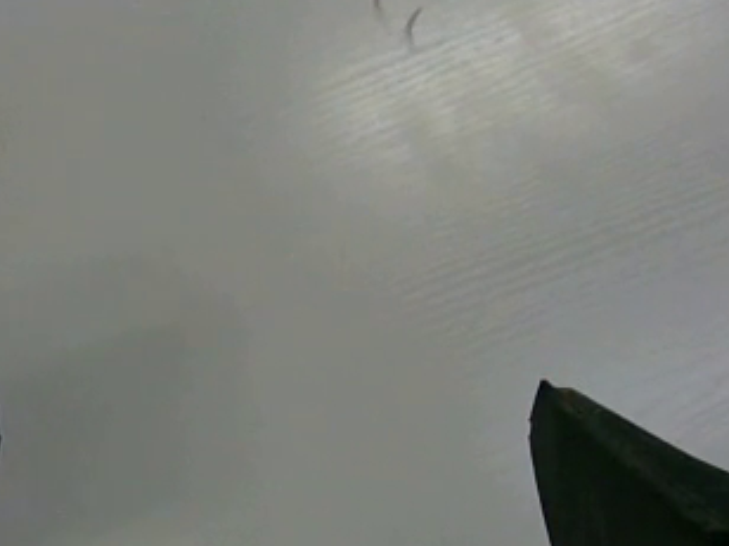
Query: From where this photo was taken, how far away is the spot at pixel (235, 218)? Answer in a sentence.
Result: From the viewpoint of this photo, the spot at pixel (235, 218) is 0.305 m away.
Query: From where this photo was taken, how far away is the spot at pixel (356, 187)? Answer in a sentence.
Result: From the viewpoint of this photo, the spot at pixel (356, 187) is 0.315 m away.
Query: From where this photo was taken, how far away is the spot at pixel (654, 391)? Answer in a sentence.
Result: From the viewpoint of this photo, the spot at pixel (654, 391) is 0.347 m away.
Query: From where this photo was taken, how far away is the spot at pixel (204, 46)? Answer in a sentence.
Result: From the viewpoint of this photo, the spot at pixel (204, 46) is 0.297 m away.
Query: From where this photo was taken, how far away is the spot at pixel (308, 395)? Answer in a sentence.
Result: From the viewpoint of this photo, the spot at pixel (308, 395) is 0.320 m away.
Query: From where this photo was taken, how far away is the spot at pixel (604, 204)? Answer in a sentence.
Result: From the viewpoint of this photo, the spot at pixel (604, 204) is 0.334 m away.
